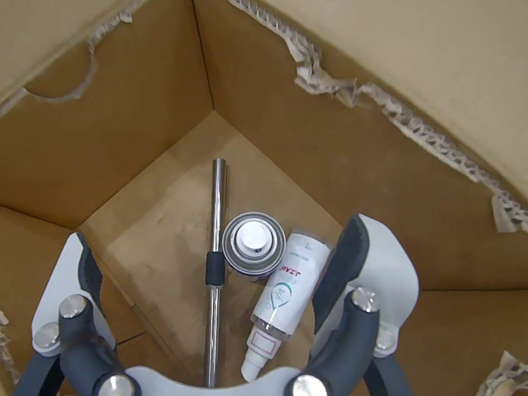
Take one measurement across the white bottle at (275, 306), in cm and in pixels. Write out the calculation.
Real span ≈ 3.8 cm
Endpoints: (259, 298), (300, 318)
Apparent span = √((300 - 259)² + (318 - 298)²) = 46 px
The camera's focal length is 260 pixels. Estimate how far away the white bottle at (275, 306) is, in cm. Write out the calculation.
Depth = focal length · real span / apparent span = 260 · 3.8 / 46 = 21.5 cm
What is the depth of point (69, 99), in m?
0.193
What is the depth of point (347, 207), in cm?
23.0
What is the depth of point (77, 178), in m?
0.250
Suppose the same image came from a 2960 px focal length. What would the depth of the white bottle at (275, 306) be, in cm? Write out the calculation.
Depth = focal length · real span / apparent span = 2960 · 3.8 / 46 = 244.5 cm
